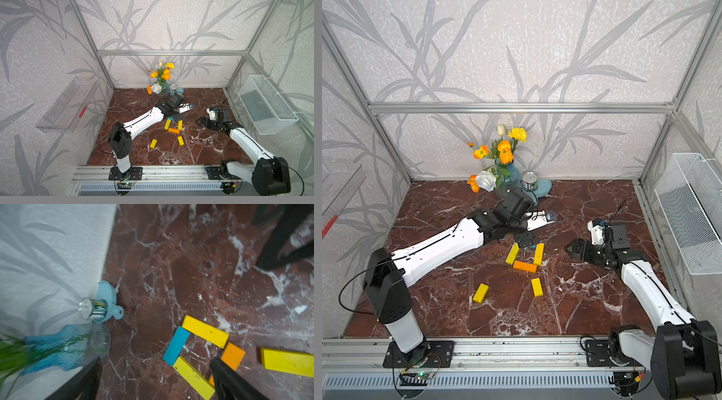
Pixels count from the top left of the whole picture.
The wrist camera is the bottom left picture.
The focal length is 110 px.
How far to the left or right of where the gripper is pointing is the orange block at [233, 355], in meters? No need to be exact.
0.15 meters right
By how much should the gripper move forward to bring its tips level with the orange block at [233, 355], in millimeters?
82 millimeters
